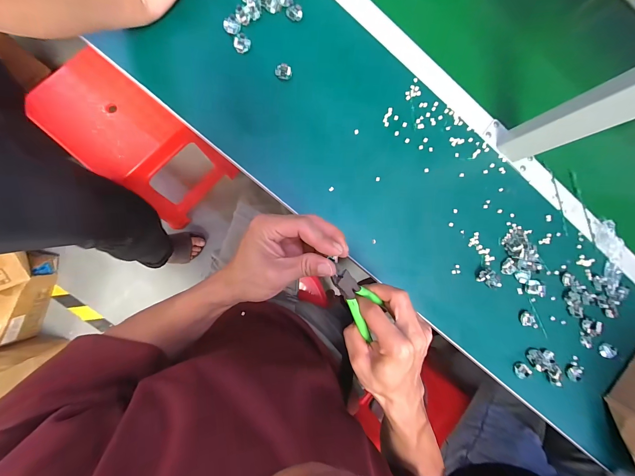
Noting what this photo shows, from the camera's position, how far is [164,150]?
0.67 m

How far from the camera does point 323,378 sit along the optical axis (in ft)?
1.19

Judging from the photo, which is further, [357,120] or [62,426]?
[357,120]

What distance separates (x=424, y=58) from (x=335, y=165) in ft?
0.74

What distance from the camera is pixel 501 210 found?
1.503 feet

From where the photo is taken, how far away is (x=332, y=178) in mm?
449

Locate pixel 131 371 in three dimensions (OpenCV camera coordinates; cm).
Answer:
(-17.8, 12.8, 26.5)

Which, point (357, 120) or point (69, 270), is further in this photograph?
point (69, 270)

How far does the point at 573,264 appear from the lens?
479mm

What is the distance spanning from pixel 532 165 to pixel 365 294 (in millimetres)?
394

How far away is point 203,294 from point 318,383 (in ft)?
0.57

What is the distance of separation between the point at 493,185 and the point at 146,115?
74.6 centimetres

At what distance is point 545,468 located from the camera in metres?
0.59

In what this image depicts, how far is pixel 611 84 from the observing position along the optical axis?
1.041 ft

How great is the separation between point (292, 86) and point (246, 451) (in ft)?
1.45

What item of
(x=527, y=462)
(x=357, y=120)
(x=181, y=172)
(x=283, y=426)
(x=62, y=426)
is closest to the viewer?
(x=62, y=426)

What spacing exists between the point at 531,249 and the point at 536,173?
0.432 ft

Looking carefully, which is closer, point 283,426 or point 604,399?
point 283,426

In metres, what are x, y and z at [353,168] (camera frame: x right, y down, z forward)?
(0.057, -0.110, 0.435)

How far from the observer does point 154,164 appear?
2.202 feet

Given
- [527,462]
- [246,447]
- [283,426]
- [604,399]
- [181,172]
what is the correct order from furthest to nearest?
[181,172], [527,462], [604,399], [283,426], [246,447]

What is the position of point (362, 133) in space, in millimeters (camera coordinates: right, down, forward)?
(69, -161, 428)

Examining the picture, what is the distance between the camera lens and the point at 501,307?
1.483 feet
